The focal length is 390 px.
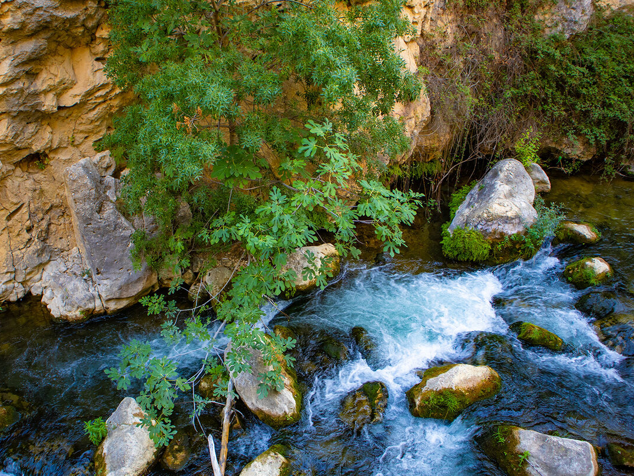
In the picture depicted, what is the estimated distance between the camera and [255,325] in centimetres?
723

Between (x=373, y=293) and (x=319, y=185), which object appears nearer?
(x=319, y=185)

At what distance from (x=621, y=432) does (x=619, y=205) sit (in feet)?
23.5

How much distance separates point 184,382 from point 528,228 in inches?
305

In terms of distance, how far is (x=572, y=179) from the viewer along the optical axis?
11.8 meters

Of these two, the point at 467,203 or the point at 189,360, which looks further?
the point at 467,203

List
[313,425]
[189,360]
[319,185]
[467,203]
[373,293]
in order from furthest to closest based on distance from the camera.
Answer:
[467,203], [373,293], [189,360], [313,425], [319,185]

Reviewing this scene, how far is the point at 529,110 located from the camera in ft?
36.8

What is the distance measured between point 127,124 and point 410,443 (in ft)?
22.2

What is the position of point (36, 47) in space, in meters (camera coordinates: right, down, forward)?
(-5.03, -3.39, 6.49)

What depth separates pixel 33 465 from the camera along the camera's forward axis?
4.96 metres

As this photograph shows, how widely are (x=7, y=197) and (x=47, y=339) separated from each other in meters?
2.92

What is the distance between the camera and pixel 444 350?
677 centimetres

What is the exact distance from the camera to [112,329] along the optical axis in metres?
7.27

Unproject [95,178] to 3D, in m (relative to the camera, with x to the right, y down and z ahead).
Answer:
(-4.40, -1.18, 7.31)

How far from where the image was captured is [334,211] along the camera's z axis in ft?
15.5

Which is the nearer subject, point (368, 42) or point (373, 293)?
point (368, 42)

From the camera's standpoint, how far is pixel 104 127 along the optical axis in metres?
7.91

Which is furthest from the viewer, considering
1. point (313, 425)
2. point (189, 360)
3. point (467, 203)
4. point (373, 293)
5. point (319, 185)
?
point (467, 203)

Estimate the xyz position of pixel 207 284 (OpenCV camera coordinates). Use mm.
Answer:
(-2203, 933, 7546)

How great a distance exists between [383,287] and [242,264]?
10.0 feet

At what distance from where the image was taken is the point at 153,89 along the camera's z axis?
547 cm

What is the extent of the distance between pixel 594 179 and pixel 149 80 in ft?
39.8
